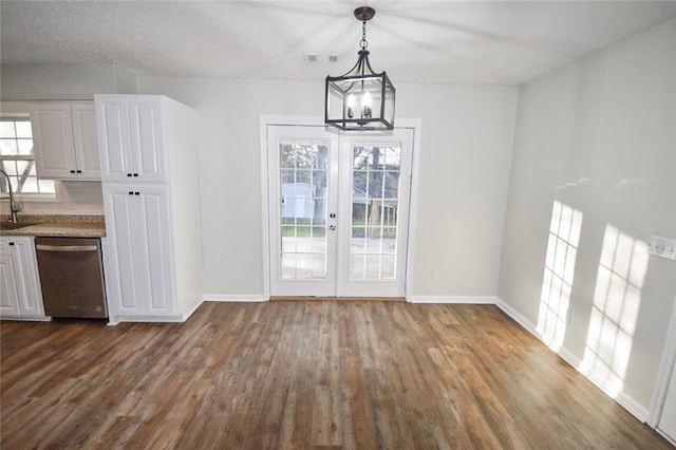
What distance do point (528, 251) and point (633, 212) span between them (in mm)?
1211

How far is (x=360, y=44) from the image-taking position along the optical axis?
237 cm

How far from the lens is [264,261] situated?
12.4ft

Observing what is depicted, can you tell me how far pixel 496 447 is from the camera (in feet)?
6.03

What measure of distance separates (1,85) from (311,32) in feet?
11.1

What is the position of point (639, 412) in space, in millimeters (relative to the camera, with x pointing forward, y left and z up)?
(2086, -2026, -1259)

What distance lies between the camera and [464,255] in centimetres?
382

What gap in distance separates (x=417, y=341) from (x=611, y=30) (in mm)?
2827

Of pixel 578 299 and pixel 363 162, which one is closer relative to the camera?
pixel 578 299

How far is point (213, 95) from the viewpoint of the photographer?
11.4 ft

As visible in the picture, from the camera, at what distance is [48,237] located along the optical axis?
2975mm

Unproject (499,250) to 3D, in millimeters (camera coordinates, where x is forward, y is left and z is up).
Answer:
(3824, -1984, -319)

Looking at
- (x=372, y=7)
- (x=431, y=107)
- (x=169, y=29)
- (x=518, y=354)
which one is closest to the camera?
(x=372, y=7)

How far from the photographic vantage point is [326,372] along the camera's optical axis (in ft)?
8.21

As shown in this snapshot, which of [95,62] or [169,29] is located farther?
[95,62]

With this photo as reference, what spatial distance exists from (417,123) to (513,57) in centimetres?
110

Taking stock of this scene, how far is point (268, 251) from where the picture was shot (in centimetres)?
378

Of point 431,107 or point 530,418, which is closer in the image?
point 530,418

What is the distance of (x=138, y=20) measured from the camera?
2154mm

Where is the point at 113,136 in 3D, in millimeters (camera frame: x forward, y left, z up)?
(2873, 2077, 816)

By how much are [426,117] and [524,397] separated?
2831 millimetres

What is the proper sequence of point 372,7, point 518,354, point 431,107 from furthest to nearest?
point 431,107
point 518,354
point 372,7

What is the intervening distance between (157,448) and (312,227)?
248 centimetres
